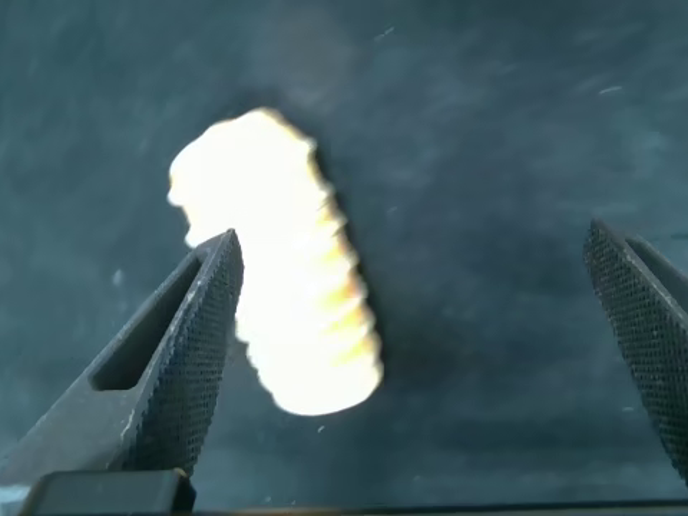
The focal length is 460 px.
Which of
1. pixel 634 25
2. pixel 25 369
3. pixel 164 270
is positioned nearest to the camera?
pixel 634 25

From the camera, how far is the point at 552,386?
0.257 metres

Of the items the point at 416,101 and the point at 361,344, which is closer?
the point at 416,101

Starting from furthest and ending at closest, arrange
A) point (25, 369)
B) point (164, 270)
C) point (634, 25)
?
point (25, 369), point (164, 270), point (634, 25)

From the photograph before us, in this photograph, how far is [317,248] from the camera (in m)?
0.213

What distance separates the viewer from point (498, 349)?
0.821 ft

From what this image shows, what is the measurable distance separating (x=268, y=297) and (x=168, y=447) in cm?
13.9

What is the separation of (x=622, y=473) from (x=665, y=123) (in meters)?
0.212

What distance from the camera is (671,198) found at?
0.216 metres

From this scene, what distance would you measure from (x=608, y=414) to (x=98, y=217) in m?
0.300

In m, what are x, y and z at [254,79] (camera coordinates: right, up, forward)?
(-0.040, 0.080, 0.209)

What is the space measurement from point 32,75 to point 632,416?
360 mm

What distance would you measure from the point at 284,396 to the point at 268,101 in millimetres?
142

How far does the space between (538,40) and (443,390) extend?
0.185m

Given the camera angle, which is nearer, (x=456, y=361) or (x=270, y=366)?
(x=270, y=366)

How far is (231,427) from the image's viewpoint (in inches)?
10.86

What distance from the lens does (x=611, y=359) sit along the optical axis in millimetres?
249

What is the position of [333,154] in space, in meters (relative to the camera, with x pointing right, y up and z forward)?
(-0.005, 0.049, 0.219)

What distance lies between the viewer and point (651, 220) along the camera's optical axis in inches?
8.66

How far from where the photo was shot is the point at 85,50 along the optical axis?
21.0 cm

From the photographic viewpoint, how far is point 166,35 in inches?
8.09

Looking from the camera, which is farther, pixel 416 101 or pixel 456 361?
pixel 456 361

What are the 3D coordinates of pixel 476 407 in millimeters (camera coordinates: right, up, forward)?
(77, -87, 264)
